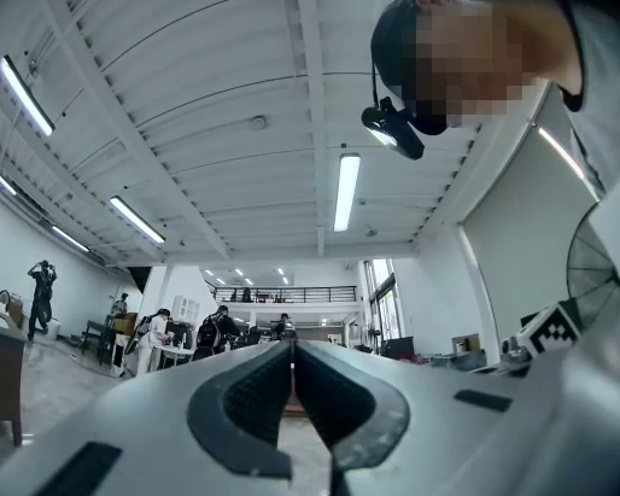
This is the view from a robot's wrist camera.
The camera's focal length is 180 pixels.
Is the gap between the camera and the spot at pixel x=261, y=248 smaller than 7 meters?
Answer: Yes
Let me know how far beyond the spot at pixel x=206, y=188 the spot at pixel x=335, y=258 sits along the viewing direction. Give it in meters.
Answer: 1.31
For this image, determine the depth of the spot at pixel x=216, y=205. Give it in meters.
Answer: 2.41
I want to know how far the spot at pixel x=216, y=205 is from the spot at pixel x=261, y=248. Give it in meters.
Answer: 1.35
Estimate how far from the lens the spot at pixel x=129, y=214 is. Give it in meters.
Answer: 1.88
